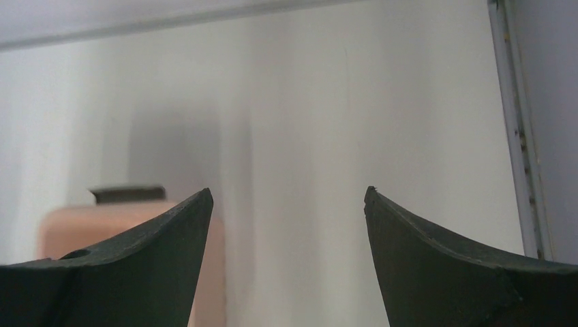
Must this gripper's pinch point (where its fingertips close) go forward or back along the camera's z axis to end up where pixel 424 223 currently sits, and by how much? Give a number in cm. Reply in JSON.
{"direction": "back", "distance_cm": 4.9}

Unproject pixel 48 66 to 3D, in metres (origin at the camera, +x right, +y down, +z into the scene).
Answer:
(-0.494, -0.197, 0.589)

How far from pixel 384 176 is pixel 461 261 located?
1.271 ft

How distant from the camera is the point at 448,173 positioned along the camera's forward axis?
0.42 m

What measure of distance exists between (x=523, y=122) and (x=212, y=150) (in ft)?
1.65

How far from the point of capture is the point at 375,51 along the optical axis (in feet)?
1.55

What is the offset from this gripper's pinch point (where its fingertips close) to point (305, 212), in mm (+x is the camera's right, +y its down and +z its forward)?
(23, 58, 302)

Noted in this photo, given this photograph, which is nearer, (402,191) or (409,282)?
(409,282)

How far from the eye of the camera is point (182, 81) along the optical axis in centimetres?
52.8

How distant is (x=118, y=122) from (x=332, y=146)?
0.39 m

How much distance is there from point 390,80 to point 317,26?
155 mm

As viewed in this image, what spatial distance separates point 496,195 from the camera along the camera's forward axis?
409 mm

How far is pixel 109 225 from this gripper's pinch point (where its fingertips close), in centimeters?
29.6

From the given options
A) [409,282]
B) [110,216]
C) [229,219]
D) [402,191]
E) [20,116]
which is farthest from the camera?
[20,116]

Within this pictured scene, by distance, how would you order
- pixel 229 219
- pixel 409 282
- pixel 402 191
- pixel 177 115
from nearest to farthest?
pixel 409 282
pixel 402 191
pixel 229 219
pixel 177 115

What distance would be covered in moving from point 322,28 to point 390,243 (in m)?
0.46

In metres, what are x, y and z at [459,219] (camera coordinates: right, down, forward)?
(0.238, 0.078, 0.412)

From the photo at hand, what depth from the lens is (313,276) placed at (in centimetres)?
43.5

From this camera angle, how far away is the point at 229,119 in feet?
1.64

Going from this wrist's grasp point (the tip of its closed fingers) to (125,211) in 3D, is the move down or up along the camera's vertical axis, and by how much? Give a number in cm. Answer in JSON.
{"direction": "down", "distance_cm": 4.0}

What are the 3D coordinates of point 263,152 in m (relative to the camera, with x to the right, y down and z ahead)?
(-0.046, -0.017, 0.479)

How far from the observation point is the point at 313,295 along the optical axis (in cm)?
43.0

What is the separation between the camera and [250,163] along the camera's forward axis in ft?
1.57

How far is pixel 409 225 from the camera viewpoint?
0.315ft

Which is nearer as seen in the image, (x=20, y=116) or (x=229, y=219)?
(x=229, y=219)

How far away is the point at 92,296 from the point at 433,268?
0.08 meters
